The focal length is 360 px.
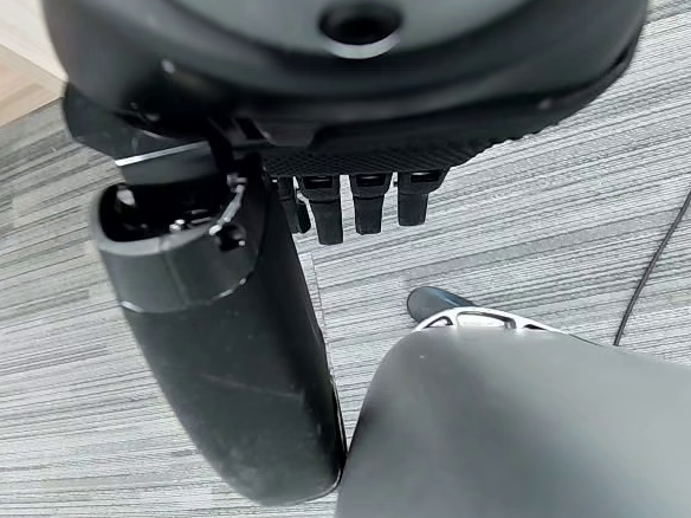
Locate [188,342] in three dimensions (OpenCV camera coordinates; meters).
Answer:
(-0.027, 0.015, 0.061)

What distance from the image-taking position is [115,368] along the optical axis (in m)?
0.728

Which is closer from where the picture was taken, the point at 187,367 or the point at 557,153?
the point at 187,367

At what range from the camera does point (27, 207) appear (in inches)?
33.16

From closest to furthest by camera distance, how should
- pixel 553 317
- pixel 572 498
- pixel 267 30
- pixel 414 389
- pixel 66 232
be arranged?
1. pixel 267 30
2. pixel 572 498
3. pixel 414 389
4. pixel 553 317
5. pixel 66 232

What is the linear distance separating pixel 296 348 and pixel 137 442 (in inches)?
32.71

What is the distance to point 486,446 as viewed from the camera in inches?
2.65

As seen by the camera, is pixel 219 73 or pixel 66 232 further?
pixel 66 232

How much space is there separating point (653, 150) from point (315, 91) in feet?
2.085

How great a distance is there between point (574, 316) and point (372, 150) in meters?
0.557

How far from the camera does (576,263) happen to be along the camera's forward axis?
0.519 metres

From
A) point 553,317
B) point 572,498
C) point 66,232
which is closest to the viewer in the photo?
point 572,498

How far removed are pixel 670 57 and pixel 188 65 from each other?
27.72 inches

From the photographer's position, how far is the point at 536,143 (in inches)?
21.39

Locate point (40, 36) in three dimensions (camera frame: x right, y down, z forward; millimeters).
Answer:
(-274, -200, 311)

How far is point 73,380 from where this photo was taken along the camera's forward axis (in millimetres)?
763

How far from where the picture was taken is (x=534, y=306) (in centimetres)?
52.9

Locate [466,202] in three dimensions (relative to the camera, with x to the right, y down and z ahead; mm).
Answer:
(186, -86, 559)

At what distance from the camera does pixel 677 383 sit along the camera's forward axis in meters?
0.090

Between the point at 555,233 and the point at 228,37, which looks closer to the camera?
the point at 228,37

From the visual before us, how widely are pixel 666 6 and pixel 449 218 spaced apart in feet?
1.363

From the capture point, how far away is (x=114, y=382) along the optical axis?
727 mm

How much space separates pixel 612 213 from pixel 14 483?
1330 millimetres
